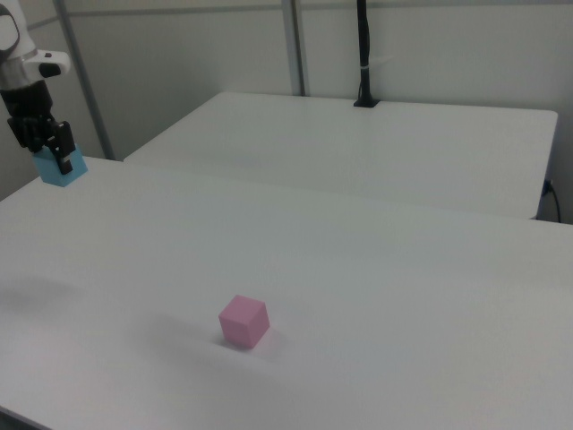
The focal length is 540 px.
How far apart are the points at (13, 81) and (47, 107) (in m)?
0.07
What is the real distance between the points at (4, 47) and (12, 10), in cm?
8.8
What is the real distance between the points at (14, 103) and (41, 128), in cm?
6.1
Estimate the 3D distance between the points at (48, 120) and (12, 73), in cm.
10.1
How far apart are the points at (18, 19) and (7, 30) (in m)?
0.06
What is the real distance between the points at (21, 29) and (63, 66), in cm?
8.1
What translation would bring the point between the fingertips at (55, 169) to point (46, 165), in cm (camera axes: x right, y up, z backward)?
-2.4, 1.0, -1.2
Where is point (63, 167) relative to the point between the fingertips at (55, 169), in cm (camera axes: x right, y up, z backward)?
2.6, 0.2, 3.0
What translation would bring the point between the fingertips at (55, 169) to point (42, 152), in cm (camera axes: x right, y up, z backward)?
-2.6, 3.2, 0.0
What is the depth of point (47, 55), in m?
0.92
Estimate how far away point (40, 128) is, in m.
0.96
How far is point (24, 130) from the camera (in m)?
0.98
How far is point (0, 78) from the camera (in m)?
0.89
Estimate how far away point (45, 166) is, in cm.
104.5
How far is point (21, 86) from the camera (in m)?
0.91
